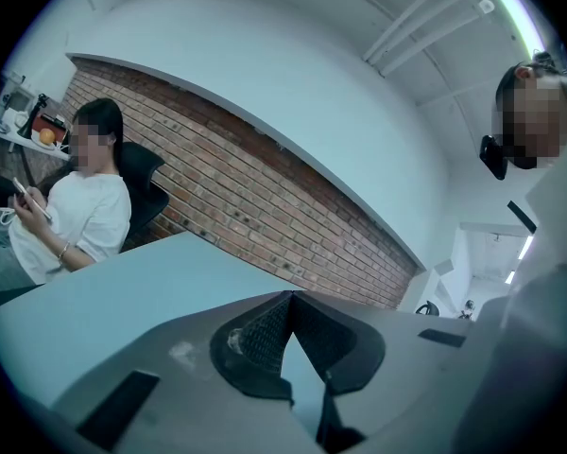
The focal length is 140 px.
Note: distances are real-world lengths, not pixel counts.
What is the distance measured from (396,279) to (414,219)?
0.637 metres

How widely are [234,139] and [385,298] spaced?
1.837 meters

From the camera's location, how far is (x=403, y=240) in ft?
3.141

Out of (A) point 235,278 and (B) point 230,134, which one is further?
(B) point 230,134

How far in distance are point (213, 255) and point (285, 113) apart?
816mm

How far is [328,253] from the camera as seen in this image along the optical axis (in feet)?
3.063

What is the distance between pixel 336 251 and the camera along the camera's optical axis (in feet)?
3.117

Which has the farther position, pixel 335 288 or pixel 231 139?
pixel 335 288

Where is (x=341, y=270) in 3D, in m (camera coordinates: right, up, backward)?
(0.423, -0.326, -0.979)

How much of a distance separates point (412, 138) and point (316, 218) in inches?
50.74

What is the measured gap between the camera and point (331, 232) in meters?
0.925

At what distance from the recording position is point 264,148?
2.499 ft

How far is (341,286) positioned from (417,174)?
121.8cm

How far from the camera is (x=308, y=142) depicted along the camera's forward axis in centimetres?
68.7

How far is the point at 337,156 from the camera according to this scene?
73.7 centimetres

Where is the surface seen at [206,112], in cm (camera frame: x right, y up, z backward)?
(-46.4, 67.5, -64.6)

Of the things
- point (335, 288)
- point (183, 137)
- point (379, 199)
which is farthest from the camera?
point (335, 288)

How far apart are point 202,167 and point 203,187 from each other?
0.366 feet

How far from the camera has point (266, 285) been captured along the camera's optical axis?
0.646 metres

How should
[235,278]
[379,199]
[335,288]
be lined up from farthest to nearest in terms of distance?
[335,288], [379,199], [235,278]

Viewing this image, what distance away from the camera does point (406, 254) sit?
119.9 cm

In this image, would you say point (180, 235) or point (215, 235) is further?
point (215, 235)

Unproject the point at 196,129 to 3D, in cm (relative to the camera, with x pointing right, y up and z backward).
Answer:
(-50.7, 55.6, -64.8)
